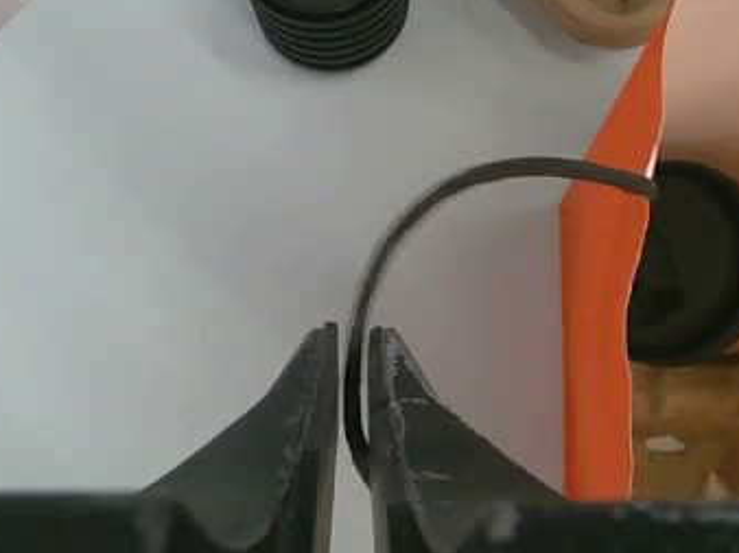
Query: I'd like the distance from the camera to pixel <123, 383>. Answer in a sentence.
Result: From where the picture was taken, pixel <123, 383> is about 48.7 centimeters away.
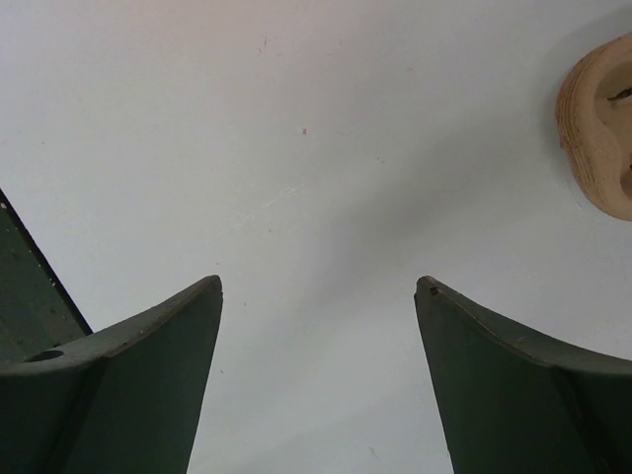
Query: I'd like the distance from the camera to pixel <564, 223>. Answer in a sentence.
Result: From where the picture was taken, pixel <564, 223> is about 27.6 centimeters away.
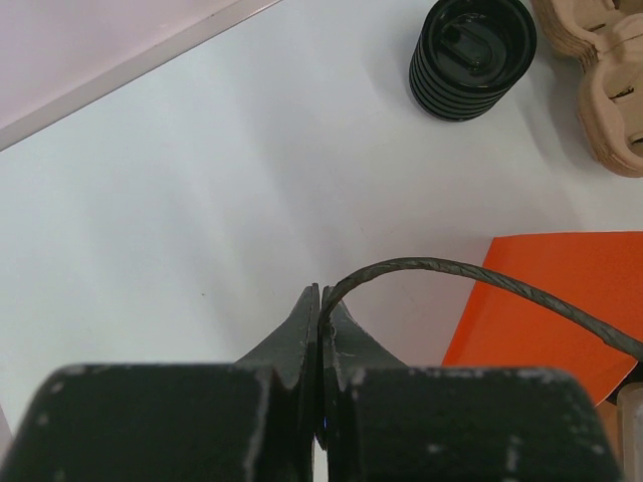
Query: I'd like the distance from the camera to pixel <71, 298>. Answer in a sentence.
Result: From where the picture was taken, pixel <71, 298> is about 41.1 centimeters away.
